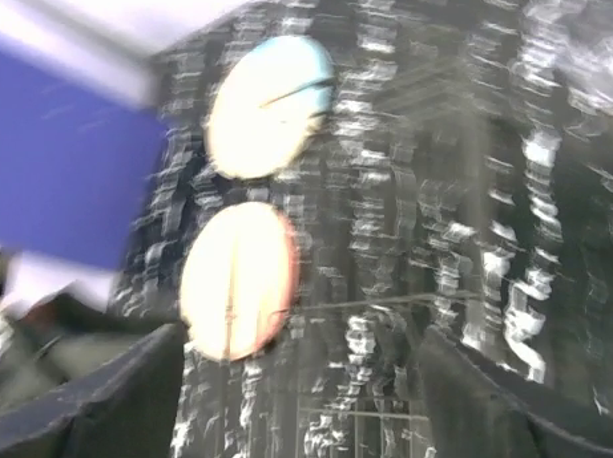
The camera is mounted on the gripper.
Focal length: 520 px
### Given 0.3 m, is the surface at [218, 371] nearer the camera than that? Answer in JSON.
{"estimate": false}

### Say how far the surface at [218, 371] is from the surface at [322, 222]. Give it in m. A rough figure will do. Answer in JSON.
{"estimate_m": 0.24}

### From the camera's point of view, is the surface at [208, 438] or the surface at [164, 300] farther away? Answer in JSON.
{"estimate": "surface at [164, 300]"}

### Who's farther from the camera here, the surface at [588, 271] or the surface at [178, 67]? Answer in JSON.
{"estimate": "surface at [178, 67]"}

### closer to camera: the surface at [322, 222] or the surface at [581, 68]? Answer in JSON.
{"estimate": "surface at [581, 68]"}

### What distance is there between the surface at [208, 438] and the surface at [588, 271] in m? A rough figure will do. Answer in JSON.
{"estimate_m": 0.49}

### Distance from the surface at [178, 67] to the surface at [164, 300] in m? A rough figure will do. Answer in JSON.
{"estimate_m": 0.43}

